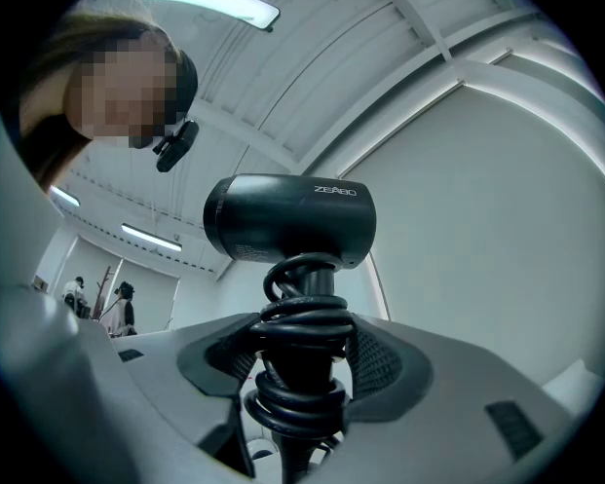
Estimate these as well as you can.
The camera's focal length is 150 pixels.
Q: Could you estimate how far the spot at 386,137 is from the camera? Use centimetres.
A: 112.1
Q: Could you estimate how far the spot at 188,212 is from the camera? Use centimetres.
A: 237.6
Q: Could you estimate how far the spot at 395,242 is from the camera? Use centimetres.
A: 80.7
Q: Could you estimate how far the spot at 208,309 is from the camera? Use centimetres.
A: 416.4
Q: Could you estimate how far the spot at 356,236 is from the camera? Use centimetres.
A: 11.4
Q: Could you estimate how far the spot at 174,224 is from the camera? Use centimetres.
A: 247.2
